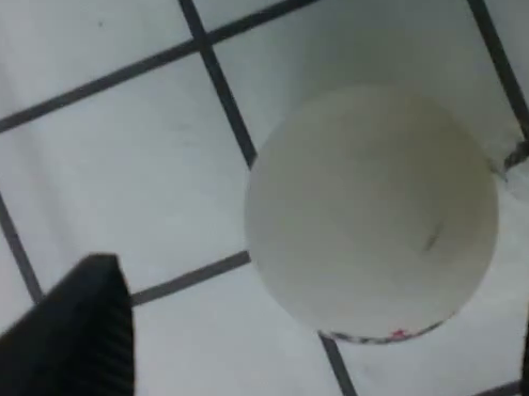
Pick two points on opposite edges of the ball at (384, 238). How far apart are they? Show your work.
Actual span: about 3.9 cm
Opposite edges: (338, 89), (415, 337)
Span in pixels = sqrt((415 - 338)^2 + (337 - 89)^2) = 260 px
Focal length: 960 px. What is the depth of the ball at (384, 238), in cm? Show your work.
Depth = focal length * actual span / span in pixels = 960 * 3.9 / 260 = 14.4 cm
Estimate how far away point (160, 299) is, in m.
0.177
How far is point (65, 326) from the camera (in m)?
0.095
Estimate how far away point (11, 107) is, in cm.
17.9
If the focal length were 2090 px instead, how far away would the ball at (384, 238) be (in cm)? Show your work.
Depth = focal length * actual span / span in pixels = 2090 * 3.9 / 260 = 31.4 cm
